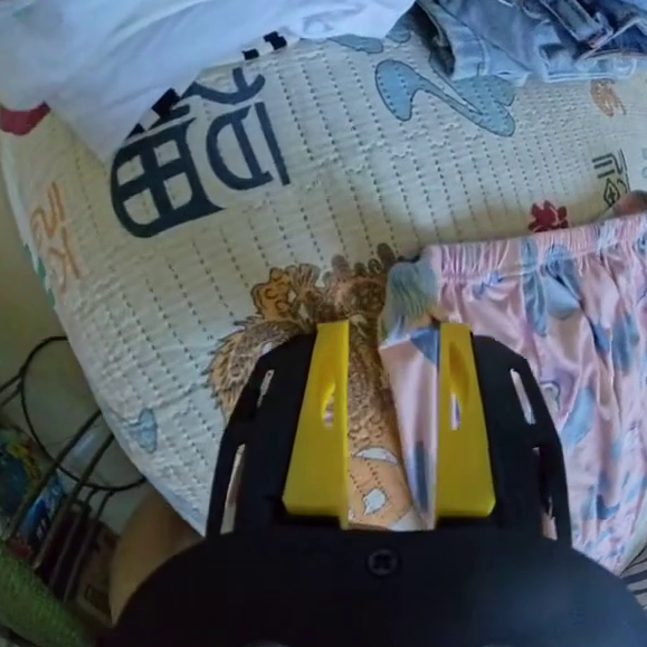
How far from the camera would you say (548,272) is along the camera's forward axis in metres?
0.202

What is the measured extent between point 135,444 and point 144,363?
64 millimetres

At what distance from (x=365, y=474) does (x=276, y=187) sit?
18.9 cm

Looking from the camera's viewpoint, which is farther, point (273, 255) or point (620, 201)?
point (620, 201)

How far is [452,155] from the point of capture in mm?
176

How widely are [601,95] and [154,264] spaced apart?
1.397 feet

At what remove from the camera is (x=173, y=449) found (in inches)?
7.12

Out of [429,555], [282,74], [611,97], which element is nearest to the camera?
[429,555]

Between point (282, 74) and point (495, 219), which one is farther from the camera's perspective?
point (495, 219)

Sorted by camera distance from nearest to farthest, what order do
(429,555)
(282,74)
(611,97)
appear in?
1. (429,555)
2. (282,74)
3. (611,97)

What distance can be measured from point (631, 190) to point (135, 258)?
1.464 feet

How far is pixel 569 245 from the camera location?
0.646ft

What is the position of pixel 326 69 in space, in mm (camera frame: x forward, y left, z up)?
(154, 6, 152)

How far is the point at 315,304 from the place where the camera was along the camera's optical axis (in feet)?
0.580

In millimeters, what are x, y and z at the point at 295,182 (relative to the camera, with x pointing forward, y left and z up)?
(161, 17, 75)

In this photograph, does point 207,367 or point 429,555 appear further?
point 207,367

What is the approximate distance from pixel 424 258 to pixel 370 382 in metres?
0.084

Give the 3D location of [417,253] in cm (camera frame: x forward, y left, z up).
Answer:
(18.4, -5.7, 4.4)

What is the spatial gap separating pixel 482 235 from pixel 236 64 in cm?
19.2

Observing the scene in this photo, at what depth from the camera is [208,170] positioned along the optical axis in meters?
0.149

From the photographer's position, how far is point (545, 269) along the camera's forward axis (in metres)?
0.201

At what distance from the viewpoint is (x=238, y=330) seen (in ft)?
0.550

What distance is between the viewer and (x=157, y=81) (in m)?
0.104
